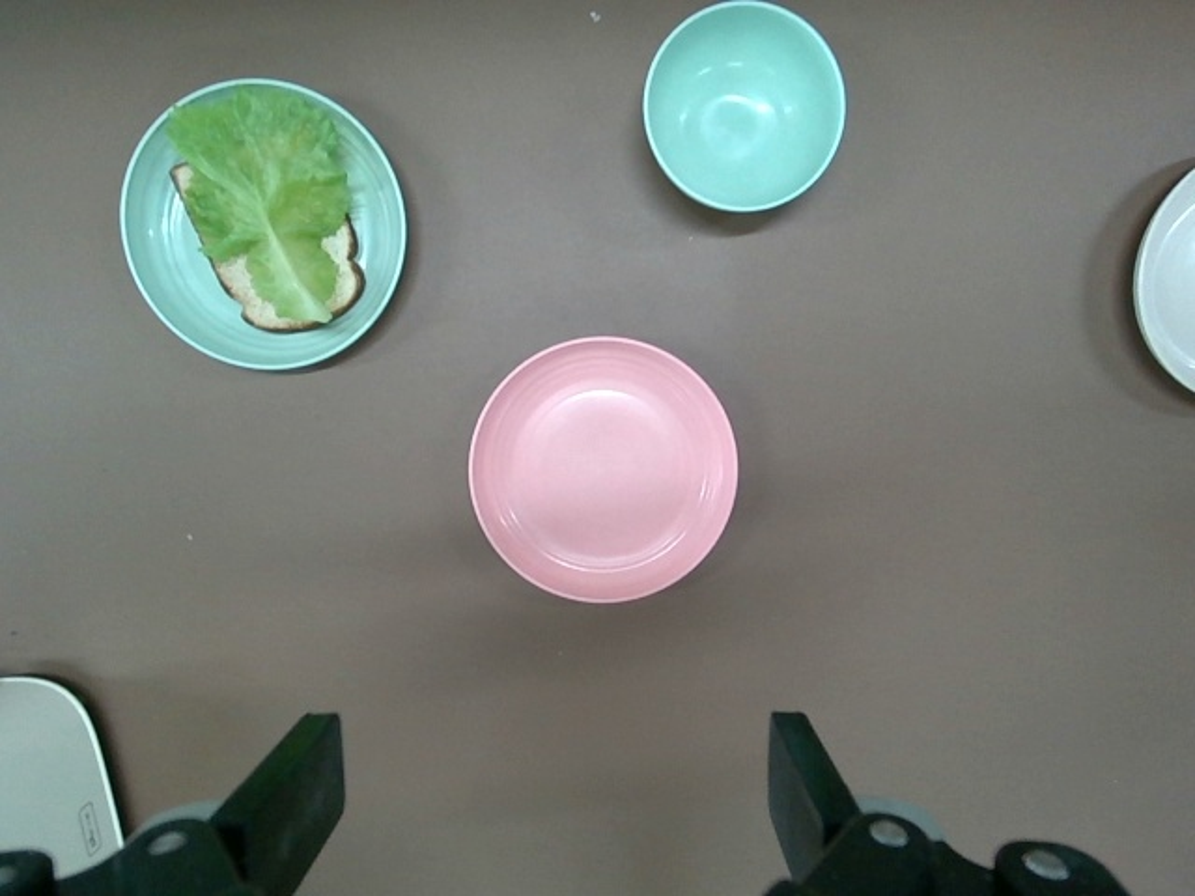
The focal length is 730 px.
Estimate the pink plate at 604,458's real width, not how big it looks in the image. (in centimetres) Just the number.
19.7
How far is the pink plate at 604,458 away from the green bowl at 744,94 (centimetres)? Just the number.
28.2
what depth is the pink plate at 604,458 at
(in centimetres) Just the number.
55.5
